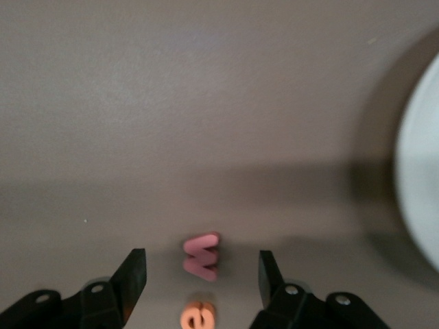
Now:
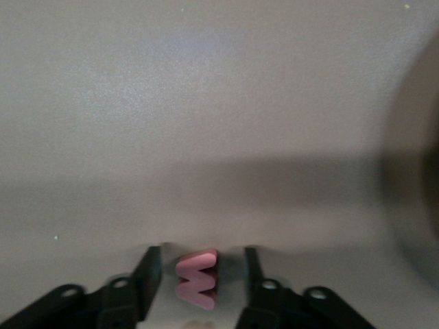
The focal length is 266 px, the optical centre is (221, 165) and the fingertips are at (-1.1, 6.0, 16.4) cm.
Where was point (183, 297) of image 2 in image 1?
[189, 270]
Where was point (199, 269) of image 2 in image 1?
[203, 248]
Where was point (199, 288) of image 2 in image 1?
[203, 263]
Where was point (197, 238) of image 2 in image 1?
[202, 223]
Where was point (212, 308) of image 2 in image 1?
[214, 280]
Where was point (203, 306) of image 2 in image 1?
[206, 278]
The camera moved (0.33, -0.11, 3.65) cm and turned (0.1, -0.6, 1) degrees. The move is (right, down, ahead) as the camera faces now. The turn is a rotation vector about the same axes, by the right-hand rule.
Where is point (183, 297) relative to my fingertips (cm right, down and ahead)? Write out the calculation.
Same point in image 1: (189, 270)
Lens distortion: small
With the camera's turn undone = (189, 270) rotated by (-0.1, 0.6, -1) degrees = (194, 271)
Shift in y = 271 − 297 = -26 px
Pixels from centre = 271 − 165 = 106 px
Depth = (focal length × move down − pixels from centre × move ahead) ÷ shift = (266 × (-0.11) − 106 × 3.65) ÷ (-26) = (-29.26 − 386.9) ÷ (-26) = -416.16 ÷ (-26) = 16.0 cm
Right of the camera = (x − centre x) × depth ÷ focal length = (183 − 221) × 16.0 ÷ 266 = -2.3 cm
Down from the camera = (y − centre y) × depth ÷ focal length = (297 − 165) × 16.0 ÷ 266 = 7.9 cm
From the fingertips = (right, down, depth) − fingertips = (-2.3, 7.9, 16.0) − (-1.1, 6.0, 16.4) = (-1.2, 1.9, -0.4) cm
Between the fingers? no
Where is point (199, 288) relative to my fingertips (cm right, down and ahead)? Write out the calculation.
Same point in image 1: (203, 263)
Lens distortion: small
With the camera's turn undone = (203, 263) rotated by (-0.1, 0.6, -1) degrees = (208, 264)
Shift in y = 264 − 288 = -24 px
Pixels from centre = 264 − 165 = 99 px
Depth = (focal length × move down − pixels from centre × move ahead) ÷ shift = (266 × (-0.11) − 99 × 3.65) ÷ (-24) = (-29.26 − 361.35) ÷ (-24) = -390.61 ÷ (-24) = 16.3 cm
Right of the camera = (x − centre x) × depth ÷ focal length = (199 − 221) × 16.3 ÷ 266 = -1.3 cm
Down from the camera = (y − centre y) × depth ÷ focal length = (288 − 165) × 16.3 ÷ 266 = 7.5 cm
From the fingertips = (right, down, depth) − fingertips = (-1.3, 7.5, 16.3) − (-1.1, 6.0, 16.4) = (-0.2, 1.5, -0.1) cm
Between the fingers? maybe
